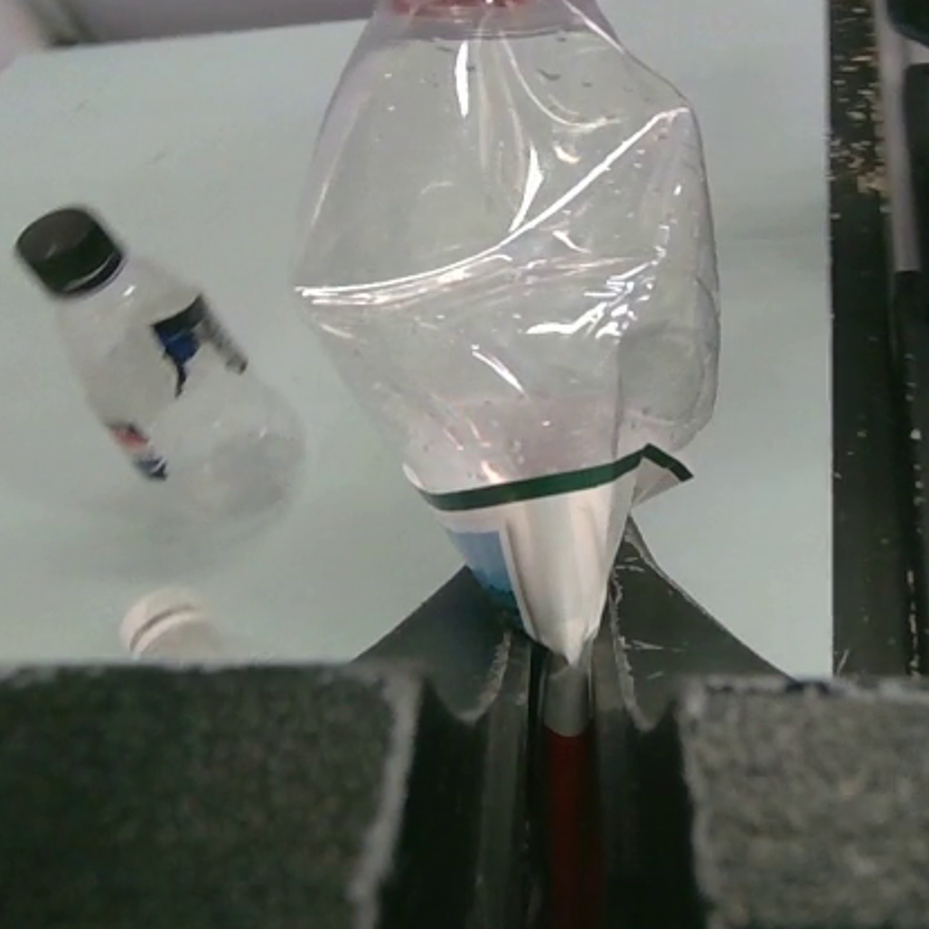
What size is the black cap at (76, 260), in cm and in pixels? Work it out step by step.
True size ≈ 3.1 cm
Endpoints: (41, 218), (100, 288)
Size in the image = sqrt((100 - 41)^2 + (288 - 218)^2) = 92 px
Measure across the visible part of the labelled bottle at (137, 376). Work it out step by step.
True size ≈ 5.8 cm
Endpoints: (95, 410), (213, 318)
Size in the image = sqrt((213 - 95)^2 + (410 - 318)^2) = 150 px
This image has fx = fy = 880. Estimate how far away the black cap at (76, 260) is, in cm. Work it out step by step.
Depth = focal length * true size / size in the image = 880 * 3.1 / 92 = 29.7 cm
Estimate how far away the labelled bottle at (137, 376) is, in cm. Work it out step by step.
Depth = focal length * true size / size in the image = 880 * 5.8 / 150 = 34.0 cm
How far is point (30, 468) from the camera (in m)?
0.455
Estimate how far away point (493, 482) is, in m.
0.087
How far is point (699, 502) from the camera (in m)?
0.371
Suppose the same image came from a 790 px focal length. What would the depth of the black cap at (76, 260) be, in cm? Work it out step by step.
Depth = focal length * true size / size in the image = 790 * 3.1 / 92 = 26.6 cm
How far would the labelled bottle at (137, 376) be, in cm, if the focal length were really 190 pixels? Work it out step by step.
Depth = focal length * true size / size in the image = 190 * 5.8 / 150 = 7.3 cm
